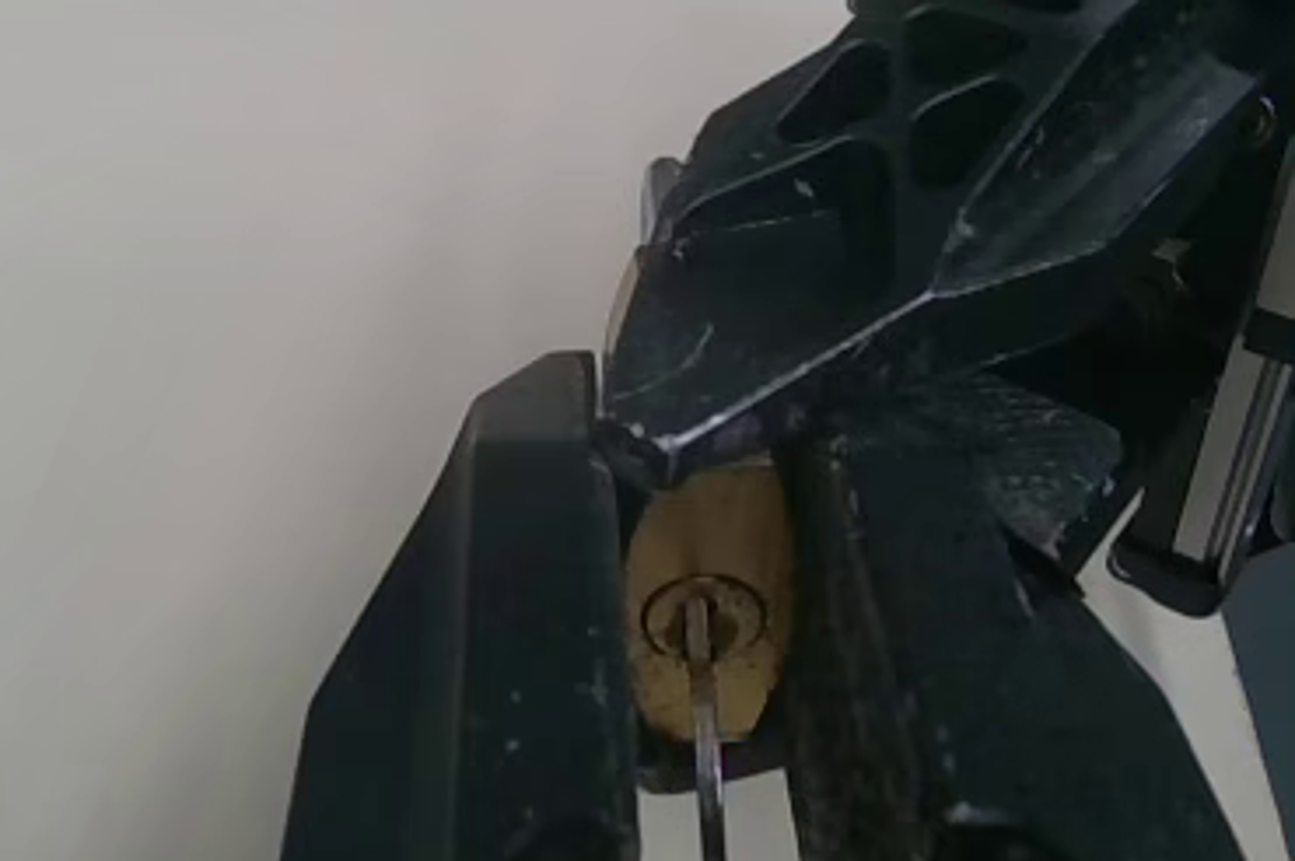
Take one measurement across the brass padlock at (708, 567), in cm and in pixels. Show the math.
Real size ≈ 1.6 cm
Edge pixels: (708, 470), (708, 743)
Apparent size = 743 - 470 = 273 px
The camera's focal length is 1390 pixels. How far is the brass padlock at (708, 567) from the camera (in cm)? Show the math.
Distance = focal length * real size / apparent size = 1390 * 1.6 / 273 = 8.1 cm
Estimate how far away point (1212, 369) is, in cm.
12.4
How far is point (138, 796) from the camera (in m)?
0.204
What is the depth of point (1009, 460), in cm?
10.9
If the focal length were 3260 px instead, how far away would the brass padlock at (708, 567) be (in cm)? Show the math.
Distance = focal length * real size / apparent size = 3260 * 1.6 / 273 = 19.1 cm
